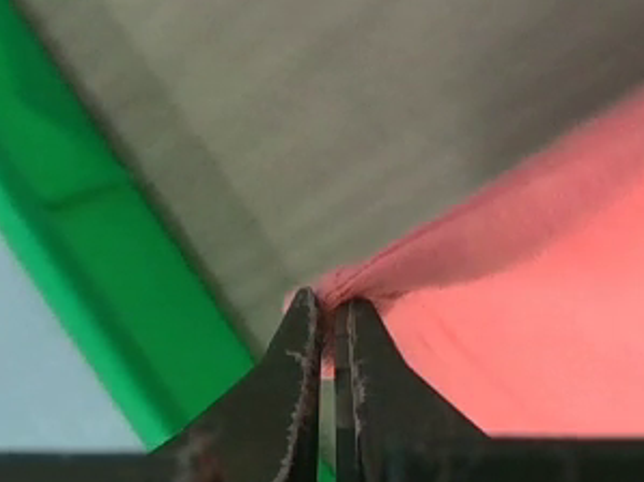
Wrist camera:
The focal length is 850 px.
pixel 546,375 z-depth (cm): 24.0
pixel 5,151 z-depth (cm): 24.2
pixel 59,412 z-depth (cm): 31.9
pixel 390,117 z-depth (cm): 24.0
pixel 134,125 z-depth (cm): 28.5
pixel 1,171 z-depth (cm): 23.6
